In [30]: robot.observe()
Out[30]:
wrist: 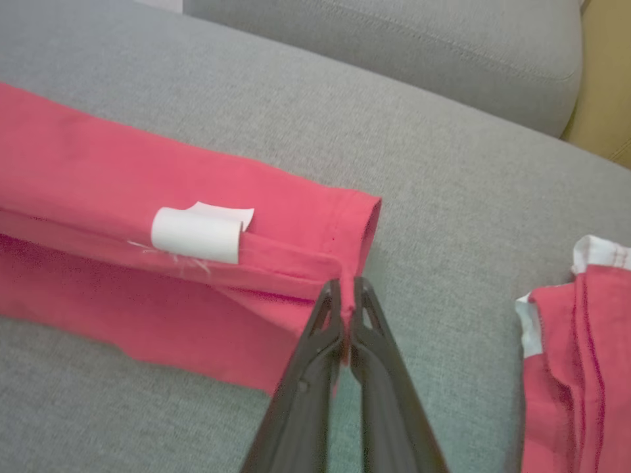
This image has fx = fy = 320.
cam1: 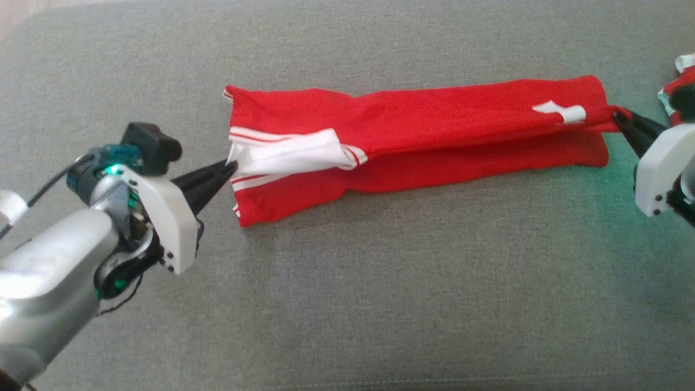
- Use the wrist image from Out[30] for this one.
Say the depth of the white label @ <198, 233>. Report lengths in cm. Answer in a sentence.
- I'd estimate 10.5 cm.
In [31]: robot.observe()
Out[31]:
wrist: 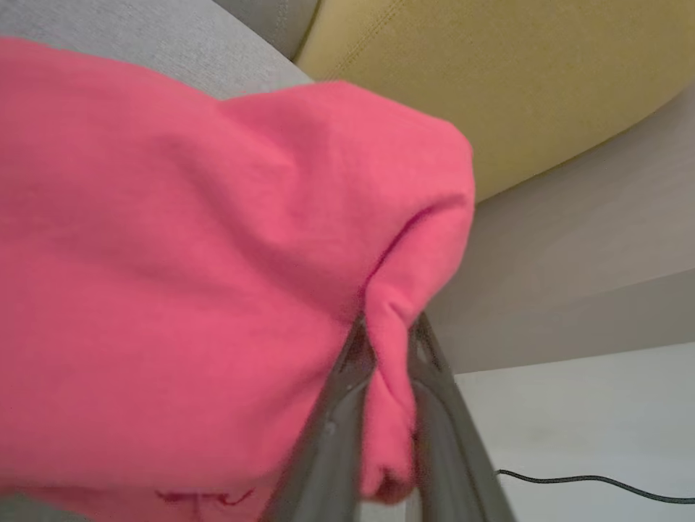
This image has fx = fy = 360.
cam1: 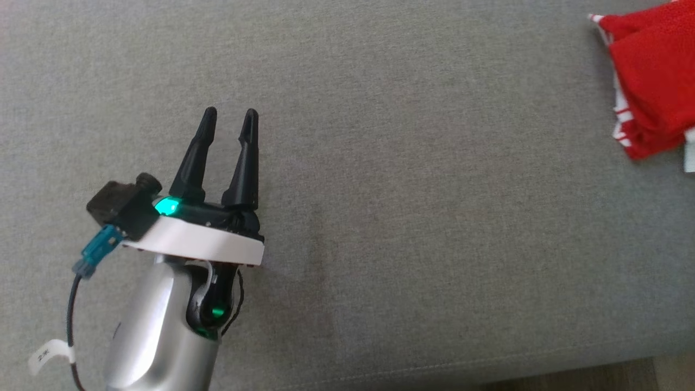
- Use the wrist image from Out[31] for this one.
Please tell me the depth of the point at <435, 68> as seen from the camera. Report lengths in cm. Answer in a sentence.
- It's about 36.1 cm away.
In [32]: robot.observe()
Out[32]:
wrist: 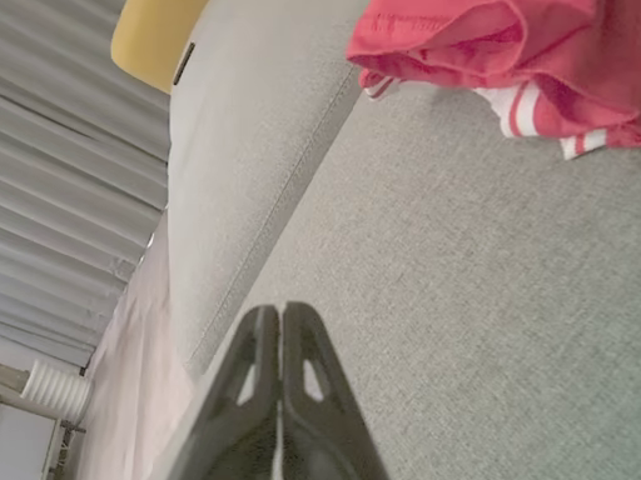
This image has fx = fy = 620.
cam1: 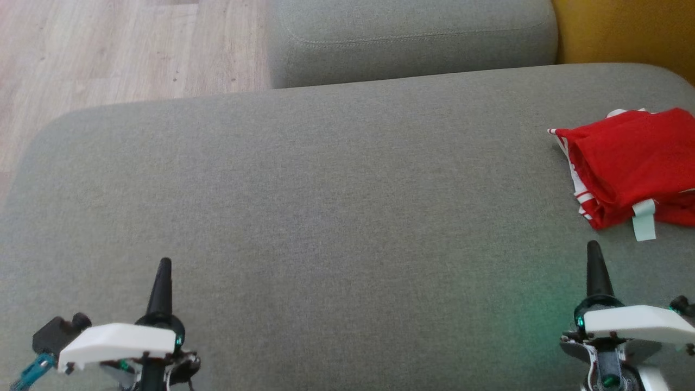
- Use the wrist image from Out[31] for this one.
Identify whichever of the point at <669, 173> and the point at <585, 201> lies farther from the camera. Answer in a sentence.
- The point at <585, 201> is farther.
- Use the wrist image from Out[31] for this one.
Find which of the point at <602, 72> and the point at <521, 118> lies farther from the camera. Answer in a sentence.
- I think the point at <521, 118>.
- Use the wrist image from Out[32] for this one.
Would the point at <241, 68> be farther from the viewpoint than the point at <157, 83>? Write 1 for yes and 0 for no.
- 0
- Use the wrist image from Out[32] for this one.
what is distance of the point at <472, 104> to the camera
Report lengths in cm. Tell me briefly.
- 27.8 cm from the camera.
